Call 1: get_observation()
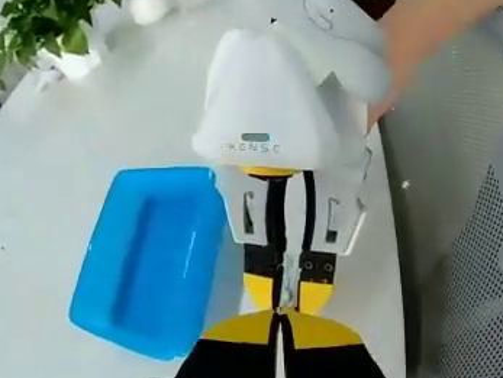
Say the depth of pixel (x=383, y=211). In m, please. 0.254 metres
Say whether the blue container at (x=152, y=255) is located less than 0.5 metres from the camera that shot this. yes
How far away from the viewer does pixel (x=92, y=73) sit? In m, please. 0.615 metres
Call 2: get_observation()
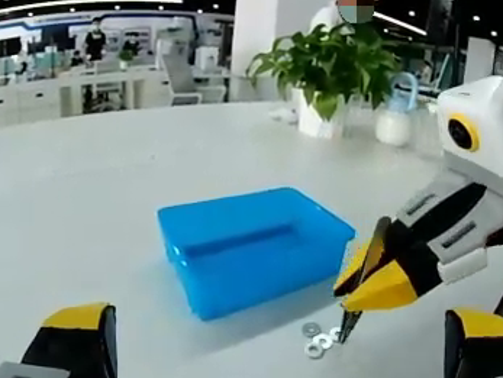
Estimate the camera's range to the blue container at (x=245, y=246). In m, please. 0.342 metres
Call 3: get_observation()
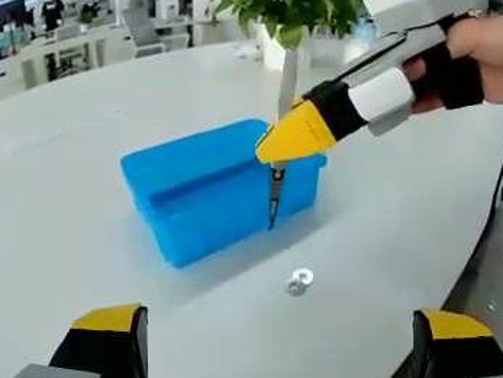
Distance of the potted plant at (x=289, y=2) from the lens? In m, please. 0.584 metres
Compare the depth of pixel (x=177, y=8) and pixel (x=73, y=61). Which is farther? pixel (x=73, y=61)
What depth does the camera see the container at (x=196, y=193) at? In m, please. 0.319 metres
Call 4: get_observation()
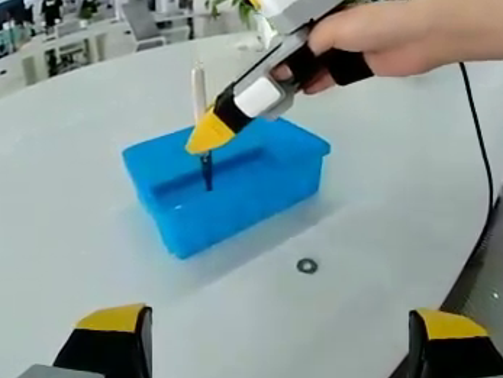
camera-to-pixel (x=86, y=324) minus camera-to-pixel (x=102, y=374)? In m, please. 0.022 metres
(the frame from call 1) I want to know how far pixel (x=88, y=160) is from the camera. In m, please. 0.430 metres
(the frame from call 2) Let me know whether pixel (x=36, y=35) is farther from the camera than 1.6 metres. yes
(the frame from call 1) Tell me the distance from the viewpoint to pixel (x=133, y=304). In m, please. 0.278 metres
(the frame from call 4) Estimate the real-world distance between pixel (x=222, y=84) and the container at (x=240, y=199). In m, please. 0.428 metres
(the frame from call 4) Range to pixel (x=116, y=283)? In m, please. 0.223 metres
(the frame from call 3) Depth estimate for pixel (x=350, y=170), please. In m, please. 0.356 metres
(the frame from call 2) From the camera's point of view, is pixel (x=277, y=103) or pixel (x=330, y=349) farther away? pixel (x=277, y=103)
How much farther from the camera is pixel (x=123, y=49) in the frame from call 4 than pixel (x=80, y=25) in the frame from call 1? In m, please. 1.795 metres
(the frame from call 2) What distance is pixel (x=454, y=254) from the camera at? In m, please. 0.149 metres
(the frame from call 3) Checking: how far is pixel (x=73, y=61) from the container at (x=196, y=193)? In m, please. 4.215 metres
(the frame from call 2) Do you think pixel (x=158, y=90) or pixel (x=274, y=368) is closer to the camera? pixel (x=274, y=368)
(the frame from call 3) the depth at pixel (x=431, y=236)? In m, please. 0.255 metres
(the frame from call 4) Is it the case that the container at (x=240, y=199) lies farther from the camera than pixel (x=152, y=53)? no
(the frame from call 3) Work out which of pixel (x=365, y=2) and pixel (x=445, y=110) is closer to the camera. pixel (x=365, y=2)
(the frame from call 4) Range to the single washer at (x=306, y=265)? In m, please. 0.232 metres
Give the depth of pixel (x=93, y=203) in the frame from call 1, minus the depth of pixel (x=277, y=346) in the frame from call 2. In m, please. 0.153 metres
